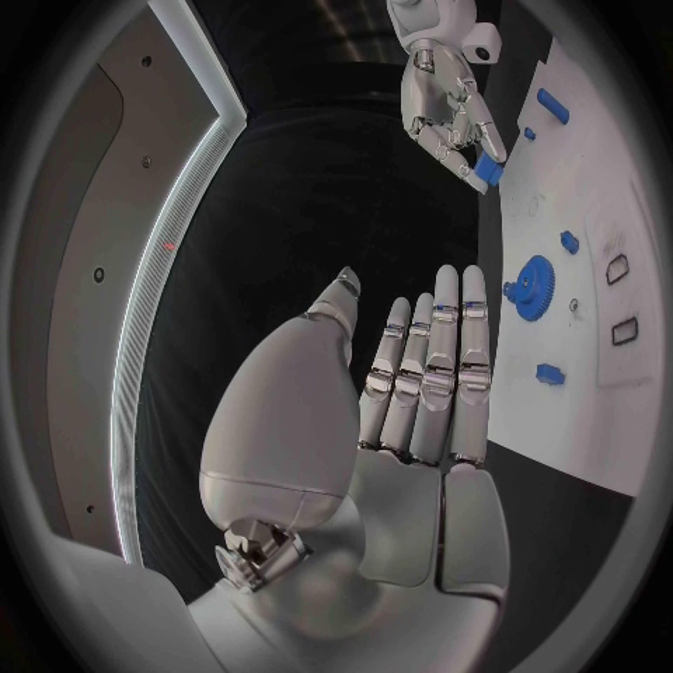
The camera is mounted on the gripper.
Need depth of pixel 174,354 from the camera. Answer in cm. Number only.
82.8
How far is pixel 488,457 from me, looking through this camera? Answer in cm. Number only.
17.1
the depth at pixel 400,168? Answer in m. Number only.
0.609
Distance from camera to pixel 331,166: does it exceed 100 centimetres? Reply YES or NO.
NO
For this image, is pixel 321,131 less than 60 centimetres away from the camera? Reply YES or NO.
NO
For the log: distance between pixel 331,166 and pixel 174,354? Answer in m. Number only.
1.105
